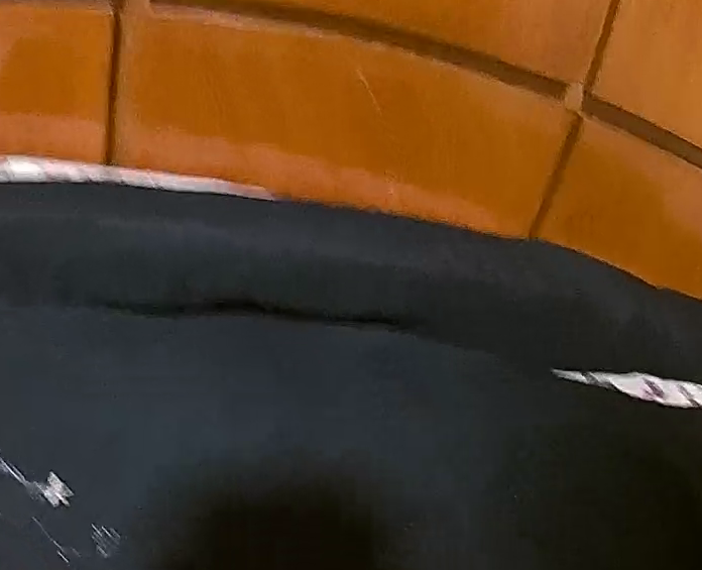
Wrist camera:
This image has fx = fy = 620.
(1) quick q: point (44,252) under 20 centimetres from the cam?
Solution: No
(2) Between point (88,116) and point (74,531), what's closest to the camera?
Solution: Point (74,531)
(3) please estimate depth for point (298,269)
I need it in cm. A rough figure will do.
Solution: 35 centimetres
(4) Which one is deeper in the image, point (656,155) or point (74,319)?
Solution: Point (656,155)
(5) Would you say point (457,207) sits under 100 centimetres away from the camera?
Solution: Yes
(6) how far between point (656,155) and point (457,207)
I need it in cm. A rough figure will do.
Solution: 21 centimetres
